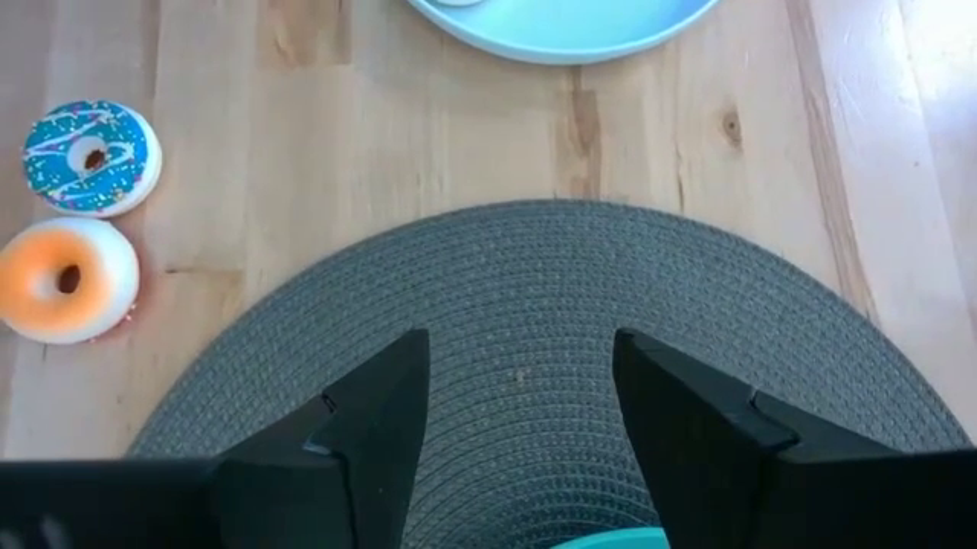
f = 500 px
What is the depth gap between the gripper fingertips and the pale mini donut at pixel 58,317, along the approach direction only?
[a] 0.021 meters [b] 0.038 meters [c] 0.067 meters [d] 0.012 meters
c
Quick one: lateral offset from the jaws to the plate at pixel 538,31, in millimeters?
Right: 12 millimeters.
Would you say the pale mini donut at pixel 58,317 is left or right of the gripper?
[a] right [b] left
b
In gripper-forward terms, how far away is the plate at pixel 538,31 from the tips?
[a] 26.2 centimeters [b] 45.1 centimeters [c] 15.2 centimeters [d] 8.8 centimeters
c
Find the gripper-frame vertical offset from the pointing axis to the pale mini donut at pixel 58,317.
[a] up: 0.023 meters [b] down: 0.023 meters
b
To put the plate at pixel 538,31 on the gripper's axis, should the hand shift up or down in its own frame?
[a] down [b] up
b
